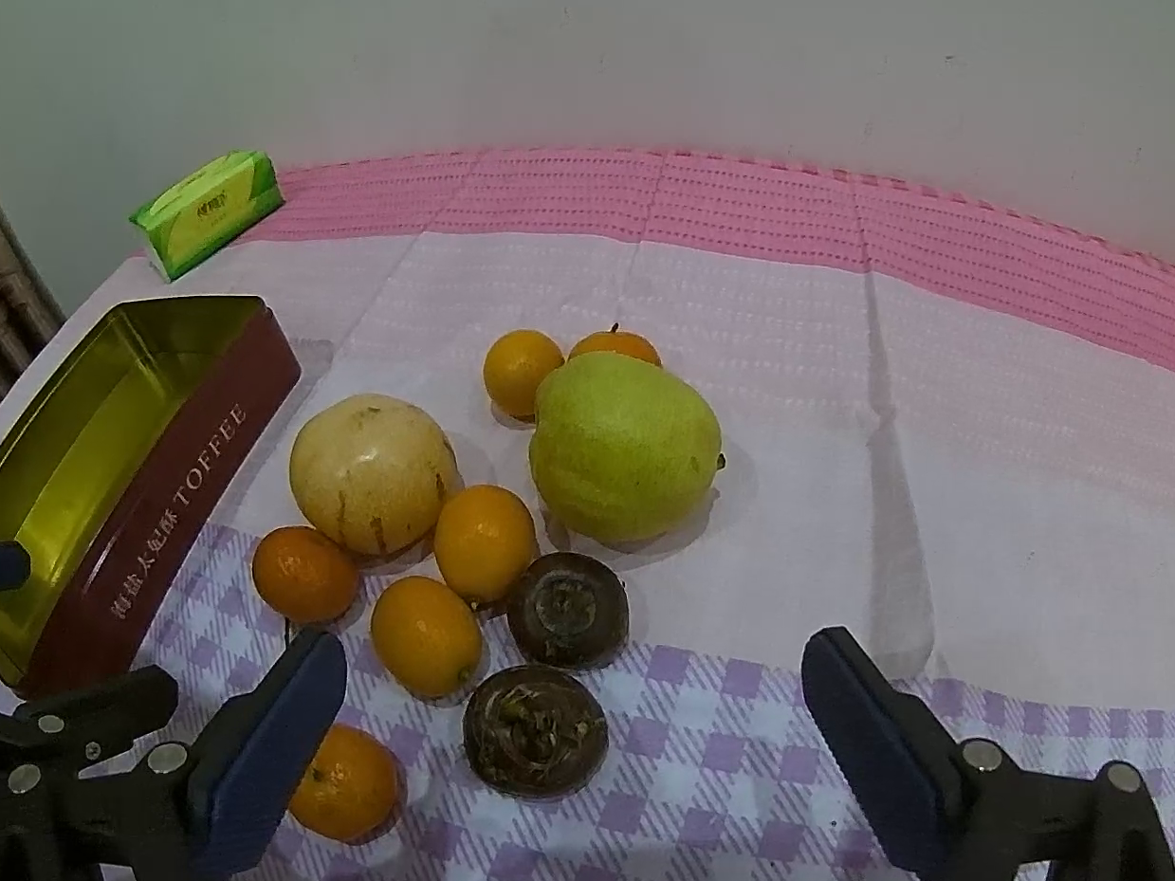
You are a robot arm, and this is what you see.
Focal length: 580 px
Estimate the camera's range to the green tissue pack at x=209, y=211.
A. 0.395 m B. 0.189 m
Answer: A
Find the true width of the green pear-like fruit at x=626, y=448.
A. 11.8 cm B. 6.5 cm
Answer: B
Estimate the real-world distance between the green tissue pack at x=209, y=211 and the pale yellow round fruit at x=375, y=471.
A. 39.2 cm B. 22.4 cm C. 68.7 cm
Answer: A
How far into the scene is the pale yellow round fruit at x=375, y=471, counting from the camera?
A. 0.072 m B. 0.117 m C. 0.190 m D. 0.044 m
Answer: C
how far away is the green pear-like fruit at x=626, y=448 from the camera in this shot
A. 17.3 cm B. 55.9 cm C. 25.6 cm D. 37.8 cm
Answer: A
